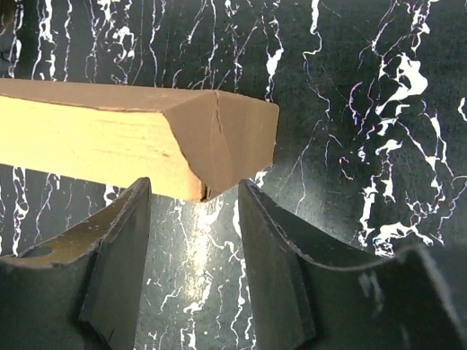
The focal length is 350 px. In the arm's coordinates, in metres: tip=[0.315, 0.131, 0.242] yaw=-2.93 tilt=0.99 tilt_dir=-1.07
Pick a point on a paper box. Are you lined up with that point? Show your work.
Paper box: pixel (198, 141)
Spot straight below the gripper: (285, 168)
Offset right in the picture ≈ -0.007 m
Offset up in the picture ≈ 0.020 m
Picture right, in the arm's axes = (cos(yaw), sin(yaw)) = (cos(-2.93), sin(-2.93)) = (-0.978, -0.210)
Picture up, in the arm's axes = (-sin(yaw), cos(yaw)) = (0.210, -0.978)
Move = offset right · picture right + offset up · picture up = -0.007 · (-0.978, -0.210) + 0.020 · (0.210, -0.978) = (0.011, -0.018) m
Target = tip + move = (0.315, 0.131) + (0.011, -0.018) = (0.326, 0.113) m
Distance to move = √(0.011² + (-0.018)²) = 0.021 m
Lined up (within 0.02 m)? 0.021 ≥ 0.02, so no
